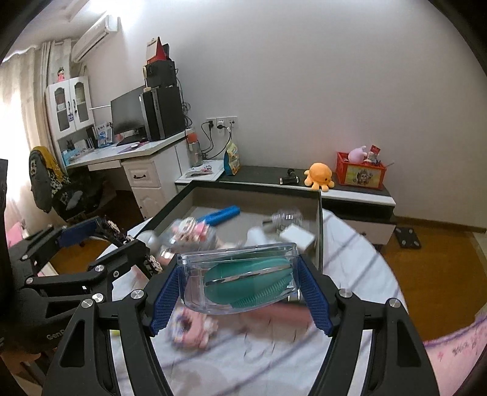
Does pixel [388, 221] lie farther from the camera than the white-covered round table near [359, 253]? yes
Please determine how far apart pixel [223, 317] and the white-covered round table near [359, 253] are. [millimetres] 235
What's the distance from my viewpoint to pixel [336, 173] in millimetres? 1199
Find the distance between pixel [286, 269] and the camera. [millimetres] 91
